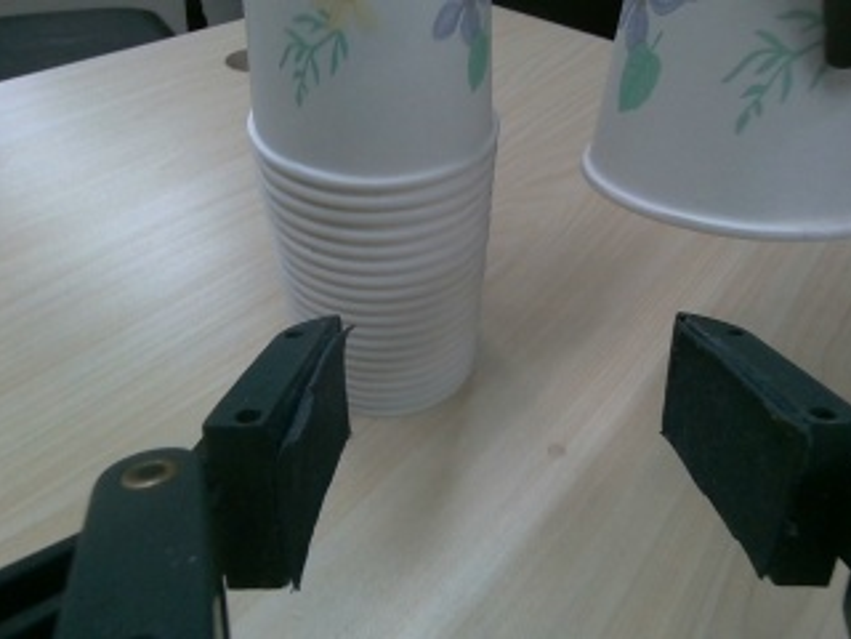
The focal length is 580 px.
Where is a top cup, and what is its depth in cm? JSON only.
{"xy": [370, 70], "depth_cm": 12.9}
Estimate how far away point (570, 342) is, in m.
0.248
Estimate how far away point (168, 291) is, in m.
0.257
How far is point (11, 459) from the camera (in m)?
0.195
